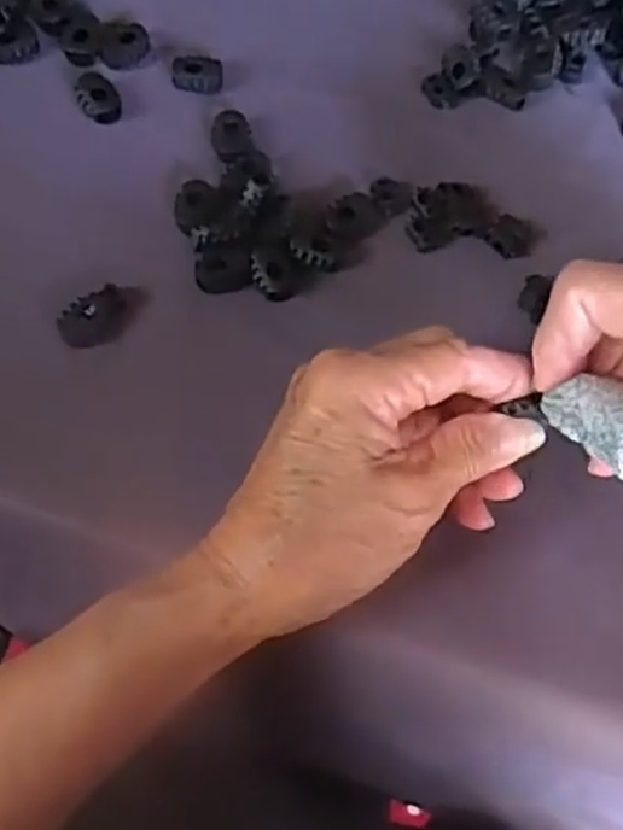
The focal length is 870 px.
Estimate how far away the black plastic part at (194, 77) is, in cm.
38.4
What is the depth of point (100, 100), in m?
0.377
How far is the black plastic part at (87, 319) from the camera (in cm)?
34.2
